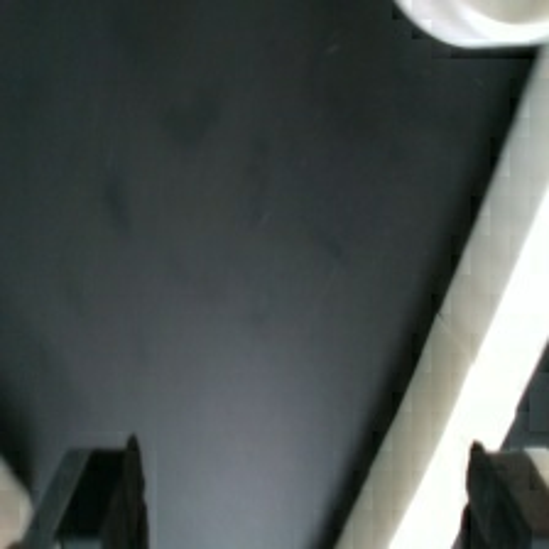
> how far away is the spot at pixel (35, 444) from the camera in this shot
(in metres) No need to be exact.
0.17m
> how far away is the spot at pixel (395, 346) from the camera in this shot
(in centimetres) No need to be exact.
17cm
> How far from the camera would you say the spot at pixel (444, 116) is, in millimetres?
158mm
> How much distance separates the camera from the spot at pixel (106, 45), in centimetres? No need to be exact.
15cm
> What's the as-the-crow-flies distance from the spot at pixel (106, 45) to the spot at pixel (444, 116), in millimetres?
134mm
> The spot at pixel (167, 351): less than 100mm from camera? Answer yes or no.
no
